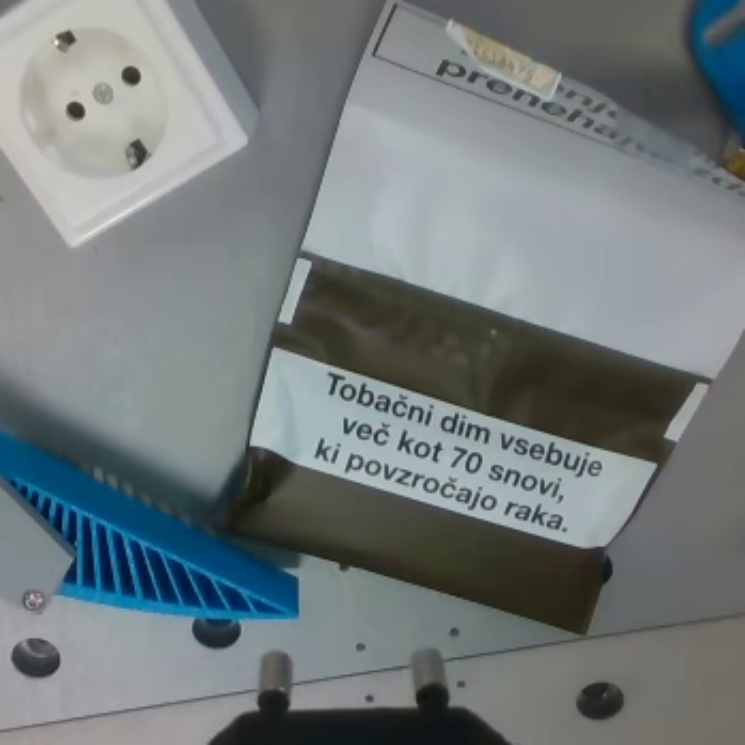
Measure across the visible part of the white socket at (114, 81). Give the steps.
Physical span: about 6.6 cm
Edge pixels: (4, 148), (205, 27)
Span in pixels = sqrt((205 - 4)^2 + (148 - 27)^2) = 235 px
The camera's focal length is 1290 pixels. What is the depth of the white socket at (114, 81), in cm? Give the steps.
Depth = focal length * physical span / span in pixels = 1290 * 6.6 / 235 = 36.2 cm
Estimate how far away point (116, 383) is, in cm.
44.2
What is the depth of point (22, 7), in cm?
34.3
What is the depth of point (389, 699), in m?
0.503
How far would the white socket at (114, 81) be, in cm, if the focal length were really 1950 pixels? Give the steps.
Depth = focal length * physical span / span in pixels = 1950 * 6.6 / 235 = 54.8 cm
